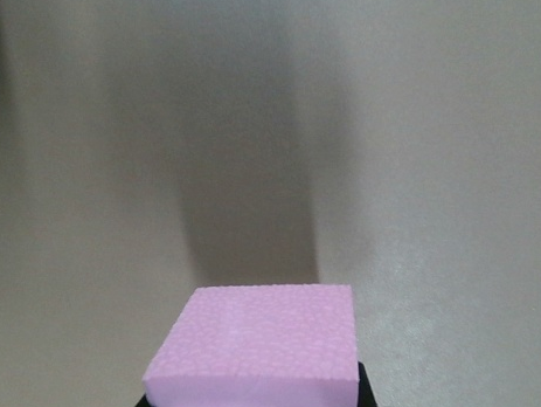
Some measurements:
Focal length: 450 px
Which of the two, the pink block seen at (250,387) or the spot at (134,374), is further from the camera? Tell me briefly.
I'd go with the spot at (134,374).
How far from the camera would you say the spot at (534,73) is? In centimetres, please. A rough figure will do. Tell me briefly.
Around 24cm.
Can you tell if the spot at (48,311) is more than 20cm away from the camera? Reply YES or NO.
YES
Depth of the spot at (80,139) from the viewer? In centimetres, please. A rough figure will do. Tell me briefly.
Maybe 27cm.
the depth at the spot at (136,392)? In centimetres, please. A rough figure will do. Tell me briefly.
Roughly 27cm.
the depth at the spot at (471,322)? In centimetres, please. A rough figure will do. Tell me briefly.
Roughly 25cm from the viewpoint.
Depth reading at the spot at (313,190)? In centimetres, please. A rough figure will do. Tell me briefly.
That's 25cm.
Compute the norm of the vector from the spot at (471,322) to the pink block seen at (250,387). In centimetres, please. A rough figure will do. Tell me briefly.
approx 18cm
